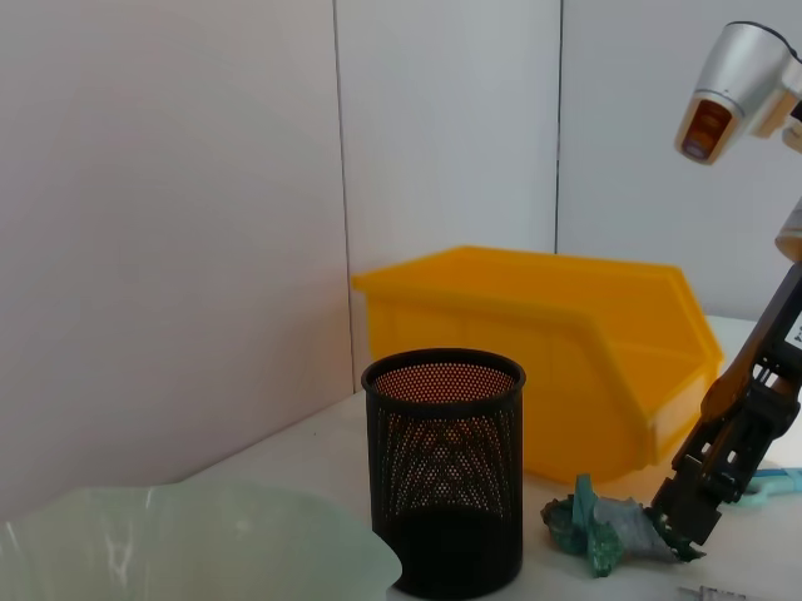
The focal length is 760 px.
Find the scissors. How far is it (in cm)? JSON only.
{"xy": [770, 482], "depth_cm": 46.3}
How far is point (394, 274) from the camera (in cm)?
56.7
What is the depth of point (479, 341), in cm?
48.9
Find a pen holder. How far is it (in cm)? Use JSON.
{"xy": [444, 406], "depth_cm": 35.0}
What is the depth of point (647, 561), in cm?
40.3
